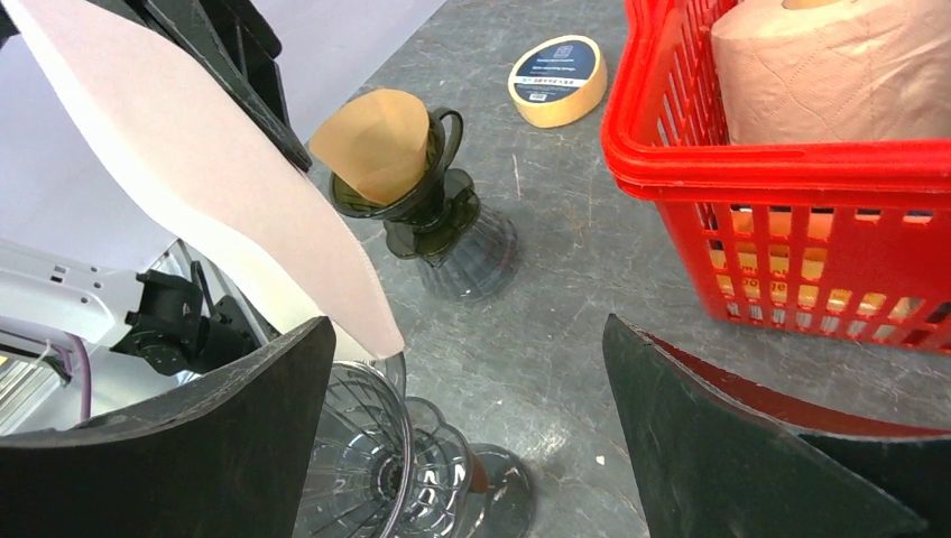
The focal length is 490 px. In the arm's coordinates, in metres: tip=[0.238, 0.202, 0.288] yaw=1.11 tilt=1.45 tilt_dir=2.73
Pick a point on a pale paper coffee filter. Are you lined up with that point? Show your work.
Pale paper coffee filter: at (371, 139)
Spot straight below the gripper: (615, 469)
Offset right in the picture: about -0.114 m
Offset up in the picture: about 0.212 m
Picture right, in the arm's axes = (cos(yaw), sin(yaw)) = (cos(1.11), sin(1.11)) = (0.445, 0.896)
Picture up, in the arm's axes = (-sin(yaw), cos(yaw)) = (-0.896, 0.445)
Move = offset right * picture right + offset up * picture up = -0.114 * (0.445, 0.896) + 0.212 * (-0.896, 0.445) = (-0.241, -0.008) m
Target = tip + move = (0.238, 0.202) + (-0.241, -0.008) = (-0.003, 0.194) m
Length of the move = sqrt((-0.241)^2 + (-0.008)^2) = 0.241 m
Lined up (within 0.02 m)? 0.241 >= 0.02, so no
